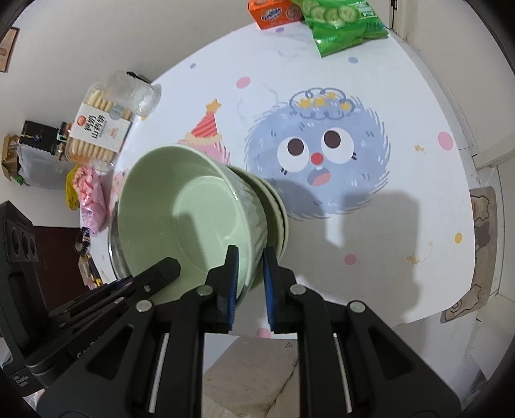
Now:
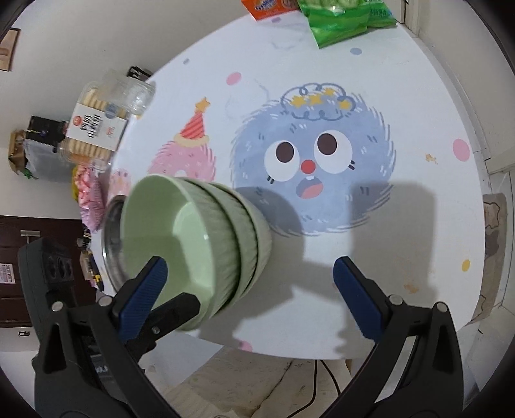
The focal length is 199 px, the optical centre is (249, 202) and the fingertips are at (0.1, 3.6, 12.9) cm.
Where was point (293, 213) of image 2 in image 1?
[305, 199]
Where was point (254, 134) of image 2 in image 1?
[266, 132]
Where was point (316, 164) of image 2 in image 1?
[323, 156]
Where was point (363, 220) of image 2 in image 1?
[366, 202]
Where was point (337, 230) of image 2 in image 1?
[344, 212]
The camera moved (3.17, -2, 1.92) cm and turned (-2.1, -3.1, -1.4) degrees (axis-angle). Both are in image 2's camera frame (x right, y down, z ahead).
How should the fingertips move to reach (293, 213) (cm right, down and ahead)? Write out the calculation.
Match in image 1: (305, 199)
Lens distortion: too large to triangulate
Depth ≈ 19.2 cm
Right of the camera = (x - centre x) * depth / focal length = (293 - 249) * 19.2 / 199 = 4.2 cm
Down from the camera = (y - centre y) * depth / focal length = (213 - 202) * 19.2 / 199 = 1.1 cm
Offset = (right, down, depth) - fingertips = (4.2, 1.1, 19.2) - (0.1, 3.6, 12.9) = (4.1, -2.5, 6.3) cm
If I closed now, would that point be between the fingertips? no
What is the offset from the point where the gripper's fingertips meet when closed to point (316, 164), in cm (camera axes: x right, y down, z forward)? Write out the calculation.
Match in image 1: (323, 156)
Lens distortion: too large to triangulate
Depth ≈ 18.3 cm
Right of the camera ≈ 6.5 cm
Down from the camera ≈ -3.7 cm
Offset = (right, down, depth) - fingertips = (6.5, -3.7, 18.3) - (0.1, 3.6, 12.9) = (6.4, -7.3, 5.4) cm
If I closed now, would that point be between the fingertips? no
